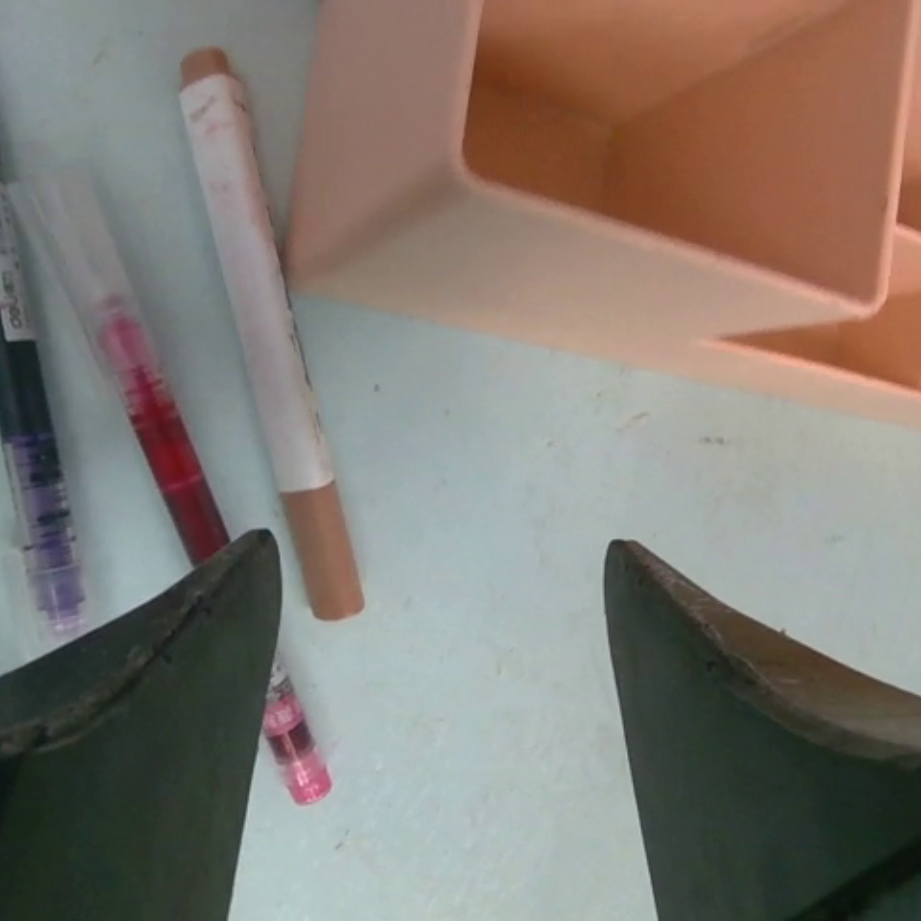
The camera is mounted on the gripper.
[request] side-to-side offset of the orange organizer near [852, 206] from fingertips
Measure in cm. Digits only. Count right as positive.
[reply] +7.4
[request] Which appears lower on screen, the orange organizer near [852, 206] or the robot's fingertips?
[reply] the robot's fingertips
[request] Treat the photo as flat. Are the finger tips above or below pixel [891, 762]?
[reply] above
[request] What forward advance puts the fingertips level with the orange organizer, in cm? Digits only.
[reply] 4.6
